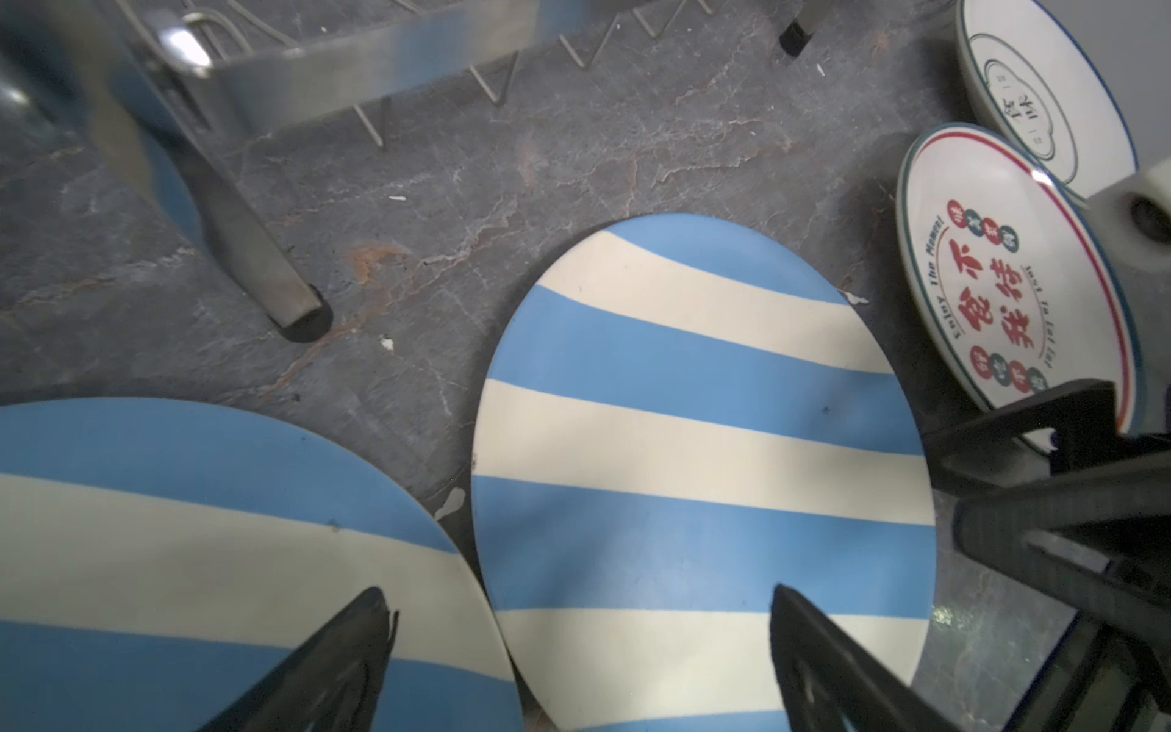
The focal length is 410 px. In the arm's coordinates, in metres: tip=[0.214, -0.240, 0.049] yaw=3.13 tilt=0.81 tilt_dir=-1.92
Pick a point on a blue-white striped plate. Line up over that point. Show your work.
Blue-white striped plate: pixel (697, 461)
Going straight down, the gripper lands at: (537, 579)
Gap right in the picture: about 0.065 m
Gap up in the picture: about 0.036 m
Picture right, in the arm's axes = (cos(yaw), sin(yaw)) = (cos(3.13), sin(3.13)) = (-1.000, 0.012)
Picture up, in the arm's axes = (-sin(yaw), cos(yaw)) = (-0.012, -1.000)
Move = gap right * picture right + gap up * picture up = 0.065 * (-1.000, 0.012) + 0.036 * (-0.012, -1.000) = (-0.065, -0.035) m
New position = tip + move = (0.214, -0.240) + (-0.065, -0.035) = (0.149, -0.275) m
Distance to move = sqrt((-0.065)^2 + (-0.035)^2) = 0.074 m
Lined up before the move (within 0.02 m)? 0.074 >= 0.02, so no
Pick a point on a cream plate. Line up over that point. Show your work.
Cream plate: pixel (1018, 298)
Going straight down, the gripper lands at: (537, 579)
Gap right in the picture: about 0.309 m
Gap up in the picture: about 0.136 m
Picture right, in the arm's axes = (cos(yaw), sin(yaw)) = (cos(3.13), sin(3.13)) = (-1.000, 0.012)
Picture up, in the arm's axes = (-sin(yaw), cos(yaw)) = (-0.012, -1.000)
Move = gap right * picture right + gap up * picture up = 0.309 * (-1.000, 0.012) + 0.136 * (-0.012, -1.000) = (-0.311, -0.132) m
New position = tip + move = (0.214, -0.240) + (-0.311, -0.132) = (-0.097, -0.372) m
Distance to move = sqrt((-0.311)^2 + (-0.132)^2) = 0.338 m
Lined up before the move (within 0.02 m)? 0.338 >= 0.02, so no
